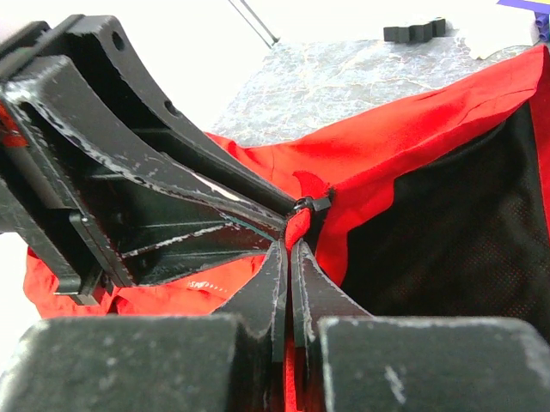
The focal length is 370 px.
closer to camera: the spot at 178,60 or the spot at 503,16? the spot at 503,16
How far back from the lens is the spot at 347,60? 54.5 cm
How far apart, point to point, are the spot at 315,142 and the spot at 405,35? 18.0 cm
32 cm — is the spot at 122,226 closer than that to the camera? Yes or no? yes
